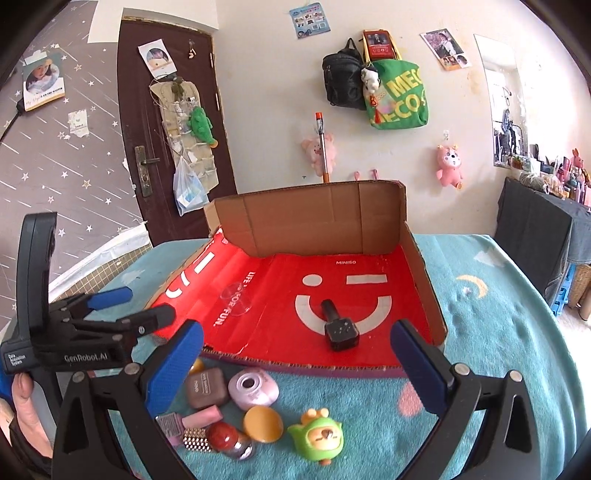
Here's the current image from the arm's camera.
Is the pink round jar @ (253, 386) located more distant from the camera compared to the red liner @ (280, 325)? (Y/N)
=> N
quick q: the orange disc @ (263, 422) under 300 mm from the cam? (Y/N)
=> Y
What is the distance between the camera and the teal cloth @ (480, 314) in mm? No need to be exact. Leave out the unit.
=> 227
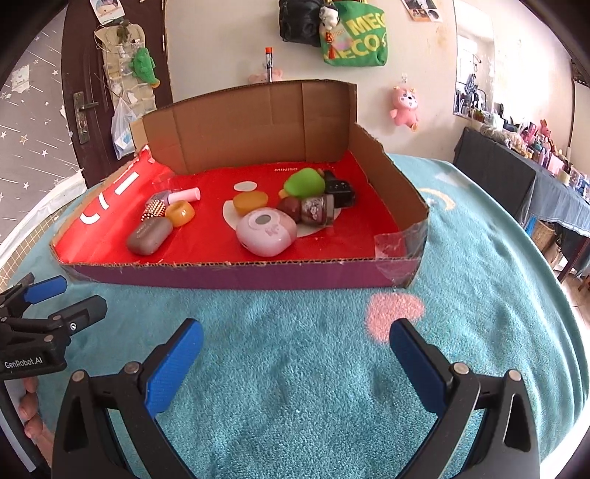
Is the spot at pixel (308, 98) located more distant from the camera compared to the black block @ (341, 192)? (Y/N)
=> Y
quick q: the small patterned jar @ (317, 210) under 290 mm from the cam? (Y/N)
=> Y
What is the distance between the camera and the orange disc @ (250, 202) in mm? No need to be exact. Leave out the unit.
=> 226
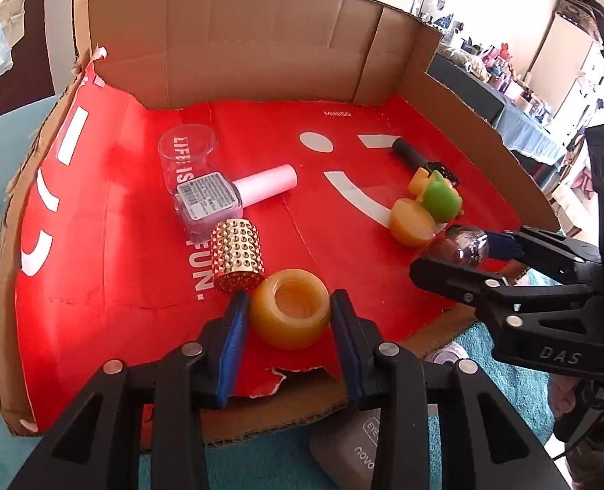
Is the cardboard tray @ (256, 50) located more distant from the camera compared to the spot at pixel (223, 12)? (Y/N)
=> Y
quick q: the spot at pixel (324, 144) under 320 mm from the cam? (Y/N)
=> Y
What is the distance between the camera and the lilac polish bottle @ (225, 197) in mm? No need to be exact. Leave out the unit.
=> 143
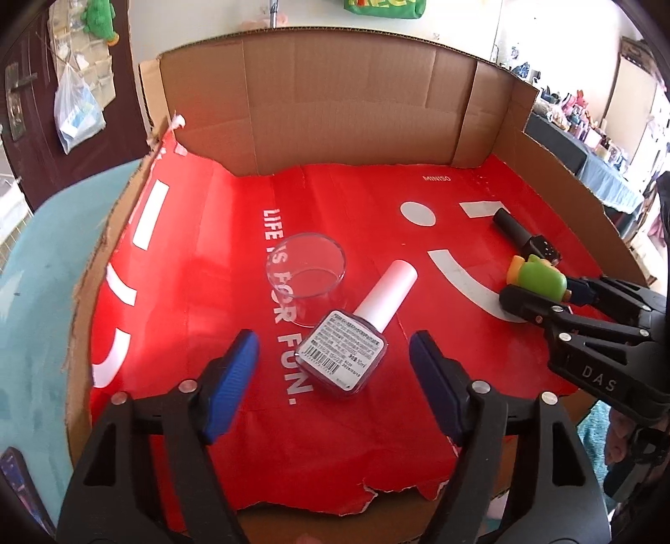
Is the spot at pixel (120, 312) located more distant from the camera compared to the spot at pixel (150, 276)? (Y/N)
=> N
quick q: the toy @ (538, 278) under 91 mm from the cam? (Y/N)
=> N
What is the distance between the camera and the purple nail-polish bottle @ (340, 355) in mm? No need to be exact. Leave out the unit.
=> 107
